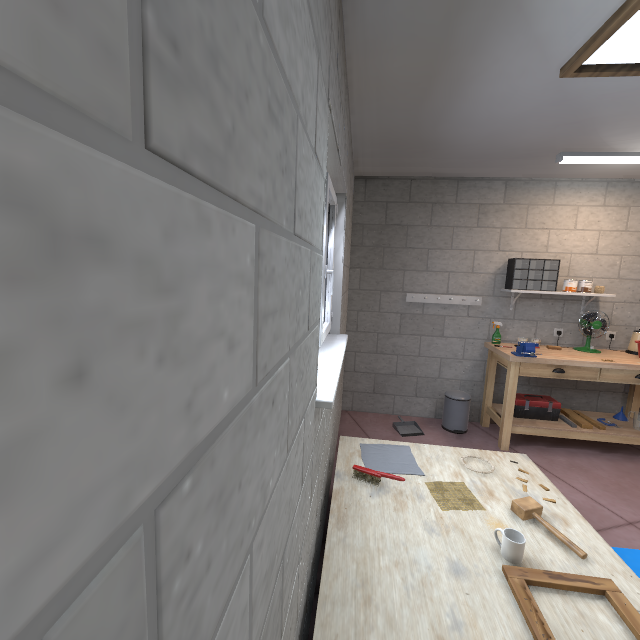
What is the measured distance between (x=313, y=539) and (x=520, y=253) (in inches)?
125.76

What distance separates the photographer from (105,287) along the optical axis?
0.176 metres

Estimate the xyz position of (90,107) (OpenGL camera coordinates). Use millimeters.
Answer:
(-109, 101, -159)

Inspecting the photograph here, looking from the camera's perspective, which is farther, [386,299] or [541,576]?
[386,299]

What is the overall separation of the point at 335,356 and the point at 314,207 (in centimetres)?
102.1

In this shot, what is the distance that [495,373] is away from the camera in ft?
11.154

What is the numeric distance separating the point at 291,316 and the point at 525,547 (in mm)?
1507

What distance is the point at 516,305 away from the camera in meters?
3.389

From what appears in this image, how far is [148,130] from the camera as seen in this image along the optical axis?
0.201 metres

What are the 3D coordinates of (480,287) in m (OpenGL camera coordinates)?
(1.627, 0.330, -3.408)

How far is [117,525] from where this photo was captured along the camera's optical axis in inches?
7.71

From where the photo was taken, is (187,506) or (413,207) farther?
(413,207)

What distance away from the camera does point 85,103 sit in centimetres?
15.6

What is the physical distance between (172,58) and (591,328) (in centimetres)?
396.0

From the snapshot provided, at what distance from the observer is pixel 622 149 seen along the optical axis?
2.462m

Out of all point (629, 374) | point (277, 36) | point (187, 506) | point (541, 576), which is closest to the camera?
point (187, 506)

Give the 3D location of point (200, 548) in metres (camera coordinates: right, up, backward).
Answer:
(-0.109, -0.209, -0.307)

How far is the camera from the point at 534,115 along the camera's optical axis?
6.614ft

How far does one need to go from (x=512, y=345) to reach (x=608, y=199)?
161.3 cm

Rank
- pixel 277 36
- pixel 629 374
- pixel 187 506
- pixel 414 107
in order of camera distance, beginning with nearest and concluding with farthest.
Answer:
1. pixel 187 506
2. pixel 277 36
3. pixel 414 107
4. pixel 629 374

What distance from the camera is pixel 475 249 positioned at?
3366 mm

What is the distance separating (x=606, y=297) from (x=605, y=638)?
317.1 cm

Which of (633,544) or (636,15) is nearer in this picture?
(636,15)
